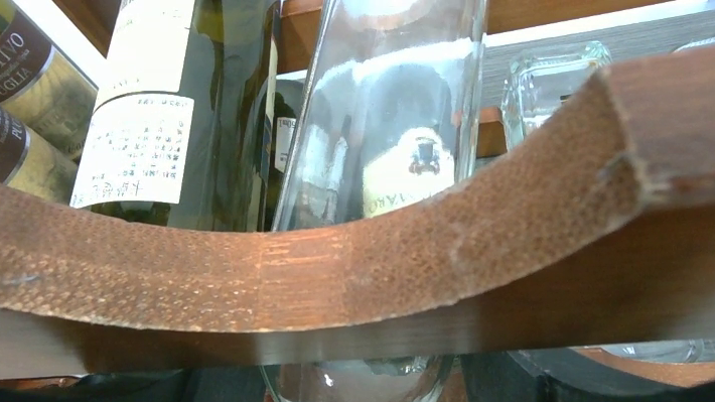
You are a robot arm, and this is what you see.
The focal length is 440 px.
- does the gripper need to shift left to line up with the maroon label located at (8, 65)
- Yep
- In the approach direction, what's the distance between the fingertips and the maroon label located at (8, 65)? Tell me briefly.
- It's 6.7 in.
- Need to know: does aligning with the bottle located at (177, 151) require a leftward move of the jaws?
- Yep
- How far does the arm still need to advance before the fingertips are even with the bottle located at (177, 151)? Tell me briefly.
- Approx. 1.8 in.
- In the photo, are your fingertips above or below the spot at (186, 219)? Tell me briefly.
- The fingertips appear below the spot at (186, 219) in the photo.
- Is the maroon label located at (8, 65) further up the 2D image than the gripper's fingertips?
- Yep.
